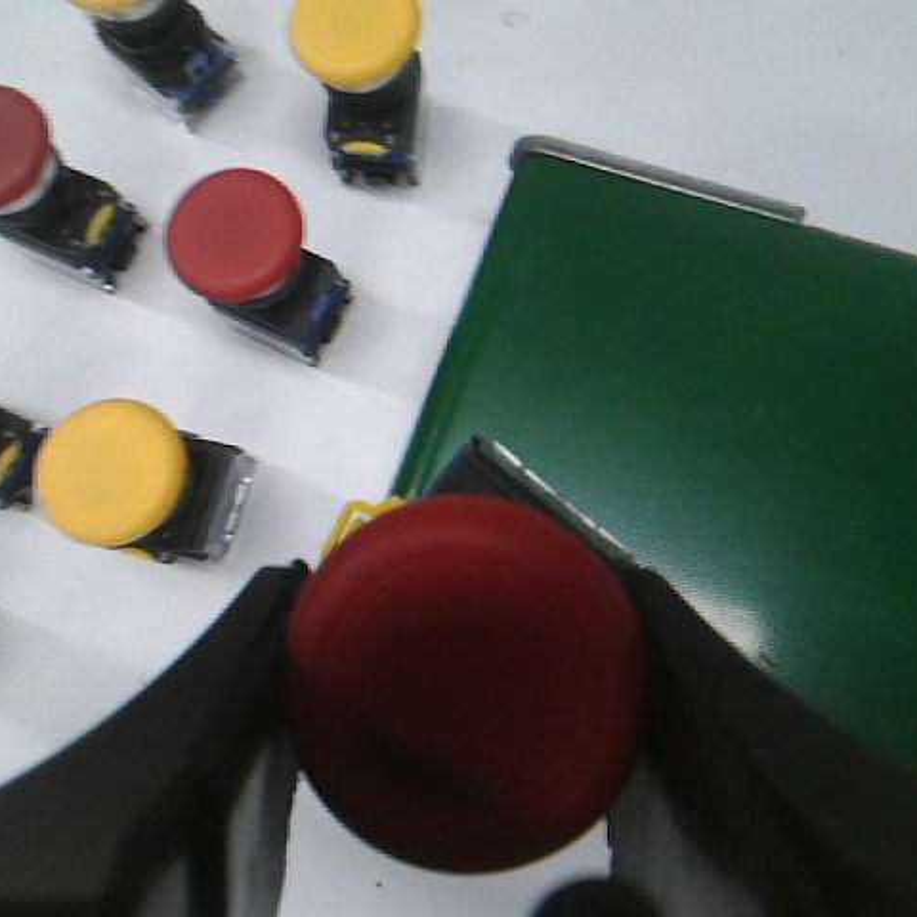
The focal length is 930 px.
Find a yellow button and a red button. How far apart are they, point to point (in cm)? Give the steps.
Yellow button: at (111, 472), depth ≈ 24.1 cm
Red button: at (234, 228), depth ≈ 25.3 cm
Offset in the image plane ≈ 7.1 cm
Depth offset = 25.3 - 24.1 = 1.2 cm
Distance = √(offset in the image plane² + depth offset²) = √(7.1² + 1.2²) = 7.2 cm
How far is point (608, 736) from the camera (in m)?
0.098
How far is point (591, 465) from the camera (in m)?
0.239
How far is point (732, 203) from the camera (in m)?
0.250
